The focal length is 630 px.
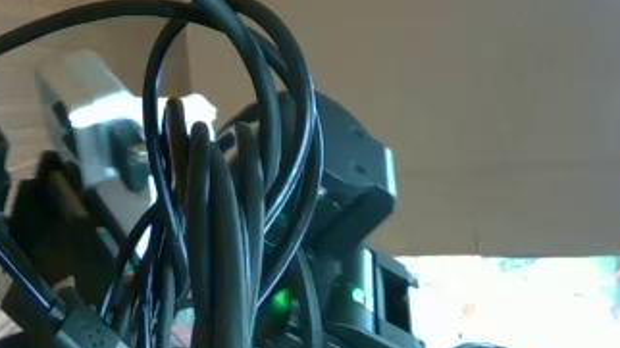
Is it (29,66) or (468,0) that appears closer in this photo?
(29,66)

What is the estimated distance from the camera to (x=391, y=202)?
11.69 inches

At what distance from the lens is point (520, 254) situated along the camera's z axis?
1020mm

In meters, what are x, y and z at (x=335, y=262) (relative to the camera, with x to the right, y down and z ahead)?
(0.012, 0.046, 0.328)

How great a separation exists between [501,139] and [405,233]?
0.667 feet

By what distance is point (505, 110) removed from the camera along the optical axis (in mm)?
968

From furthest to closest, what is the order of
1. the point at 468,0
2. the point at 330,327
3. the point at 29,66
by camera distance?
1. the point at 468,0
2. the point at 29,66
3. the point at 330,327

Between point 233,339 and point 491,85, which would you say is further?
point 491,85

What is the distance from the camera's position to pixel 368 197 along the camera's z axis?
0.291m

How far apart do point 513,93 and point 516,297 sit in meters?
1.841

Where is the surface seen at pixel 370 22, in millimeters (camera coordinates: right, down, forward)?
(87, -227, 947)

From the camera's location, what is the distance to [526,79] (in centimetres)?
95.6

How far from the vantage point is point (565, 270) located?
2.602 meters

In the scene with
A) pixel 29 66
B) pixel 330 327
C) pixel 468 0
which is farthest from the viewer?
pixel 468 0

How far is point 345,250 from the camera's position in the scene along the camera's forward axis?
1.045 ft

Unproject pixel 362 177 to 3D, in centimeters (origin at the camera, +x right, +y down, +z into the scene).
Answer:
(2.2, 0.2, 28.6)

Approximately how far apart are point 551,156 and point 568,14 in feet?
0.676

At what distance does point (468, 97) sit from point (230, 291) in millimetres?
919

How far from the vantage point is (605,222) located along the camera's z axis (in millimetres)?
1000

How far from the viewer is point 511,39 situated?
0.943 meters

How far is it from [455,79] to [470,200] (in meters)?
0.189

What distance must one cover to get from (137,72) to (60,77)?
55.3cm
